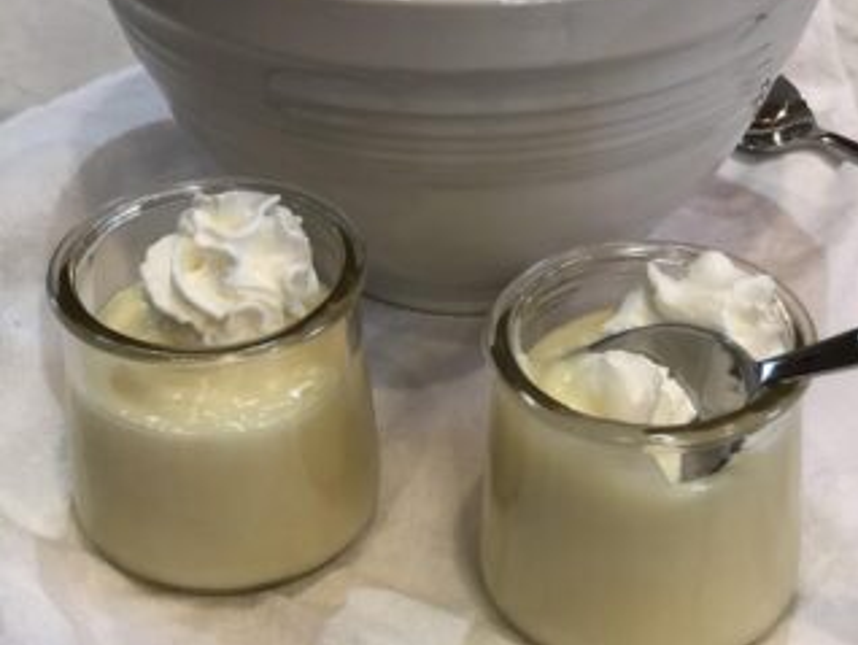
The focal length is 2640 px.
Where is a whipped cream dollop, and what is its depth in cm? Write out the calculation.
Pixel: (662, 306)
Endpoints: (551, 395), (773, 284)
Apparent size = √((773 - 551)² + (395 - 284)²) = 248 px
Actual size ≈ 5.5 cm
Distance from the camera = focal length · actual size / apparent size = 2640 · 5.5 / 248 = 58.5 cm
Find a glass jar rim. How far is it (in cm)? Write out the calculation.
Pixel: (616, 427)
Endpoints: (489, 319), (805, 389)
Apparent size = √((805 - 489)² + (389 - 319)²) = 324 px
Actual size ≈ 7.1 cm
Distance from the camera = focal length · actual size / apparent size = 2640 · 7.1 / 324 = 57.9 cm
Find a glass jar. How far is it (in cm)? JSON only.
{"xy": [632, 492], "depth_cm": 56.4}
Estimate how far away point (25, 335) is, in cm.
67.5
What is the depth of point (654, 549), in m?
0.570
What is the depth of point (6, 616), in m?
0.587
